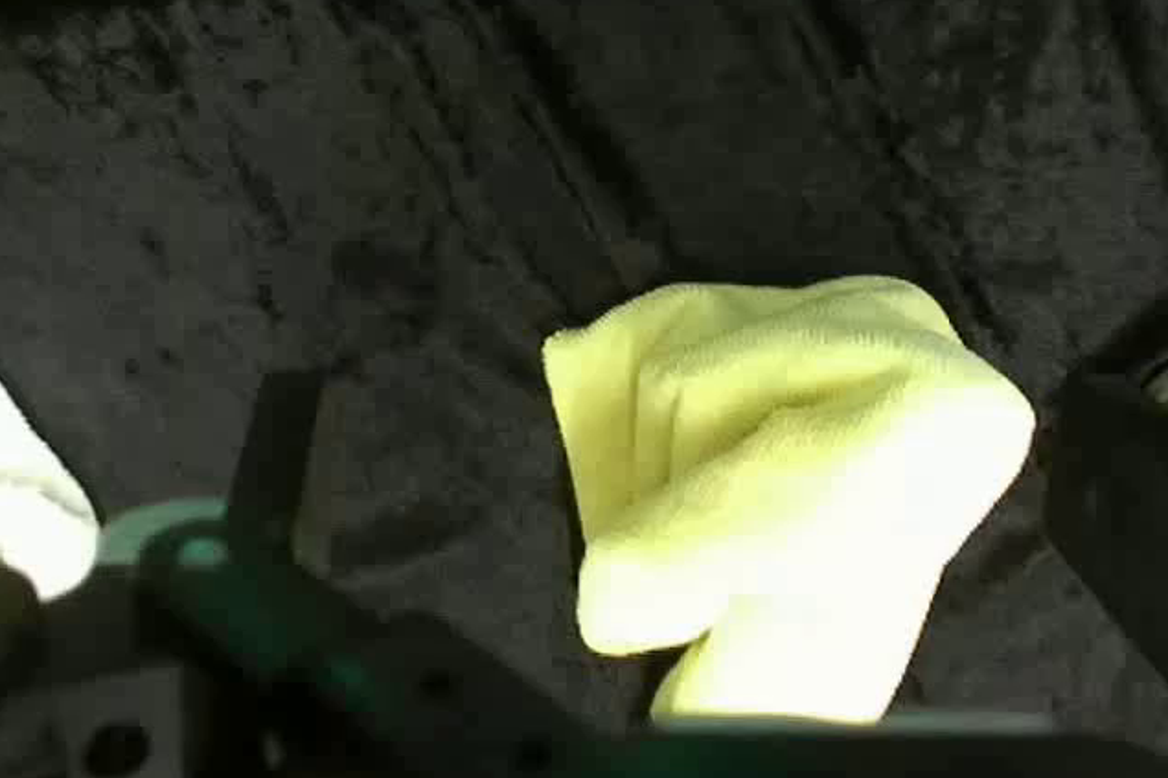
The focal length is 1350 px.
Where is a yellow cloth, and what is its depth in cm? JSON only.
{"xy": [797, 434], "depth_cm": 32.4}
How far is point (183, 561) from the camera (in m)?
0.11
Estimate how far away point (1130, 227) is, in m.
0.41
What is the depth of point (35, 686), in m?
0.11
